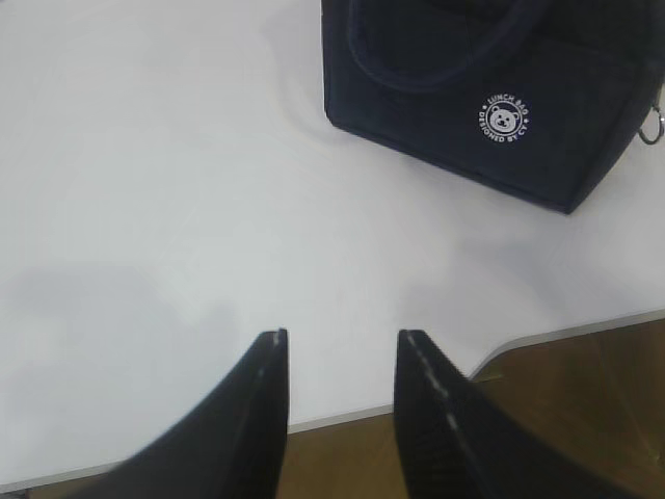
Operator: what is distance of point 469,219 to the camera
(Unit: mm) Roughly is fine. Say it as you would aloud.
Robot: three hundred eighty-one millimetres
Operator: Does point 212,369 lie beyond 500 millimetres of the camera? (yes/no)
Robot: no
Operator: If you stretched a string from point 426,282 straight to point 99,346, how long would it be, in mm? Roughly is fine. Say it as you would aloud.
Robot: two hundred thirty-three millimetres
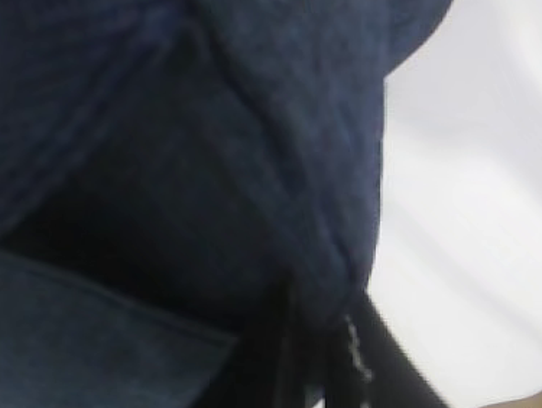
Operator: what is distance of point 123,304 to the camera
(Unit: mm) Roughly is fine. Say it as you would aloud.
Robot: one hundred nineteen millimetres
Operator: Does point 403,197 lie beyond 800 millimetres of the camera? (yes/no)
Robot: no
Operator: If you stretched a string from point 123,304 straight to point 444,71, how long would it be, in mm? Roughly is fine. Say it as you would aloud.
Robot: two hundred eighty-two millimetres
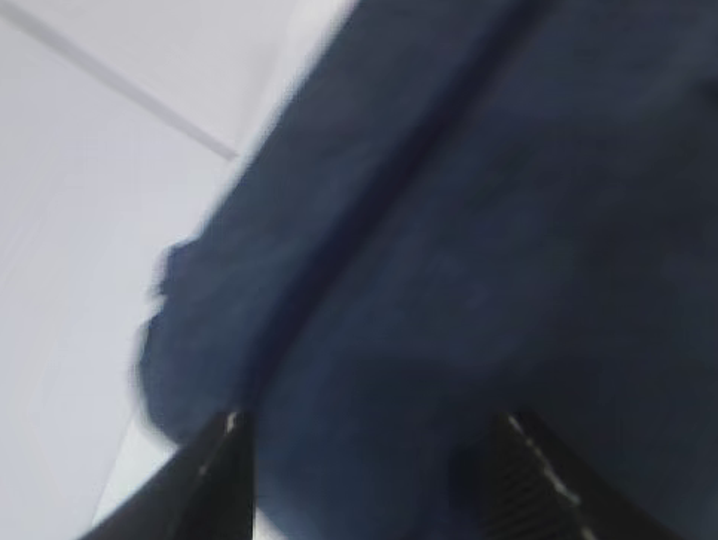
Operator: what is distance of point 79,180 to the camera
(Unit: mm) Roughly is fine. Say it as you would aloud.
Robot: four hundred seventy-eight millimetres
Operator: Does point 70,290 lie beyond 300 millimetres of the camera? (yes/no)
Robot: yes
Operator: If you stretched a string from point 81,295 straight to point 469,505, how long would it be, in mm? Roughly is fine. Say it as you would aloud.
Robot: four hundred thirty millimetres
